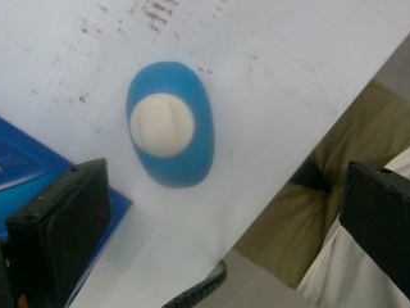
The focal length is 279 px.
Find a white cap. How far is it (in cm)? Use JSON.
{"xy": [162, 126], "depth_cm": 13.0}
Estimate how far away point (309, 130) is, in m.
0.32
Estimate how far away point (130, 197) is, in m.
0.34
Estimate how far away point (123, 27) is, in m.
0.30
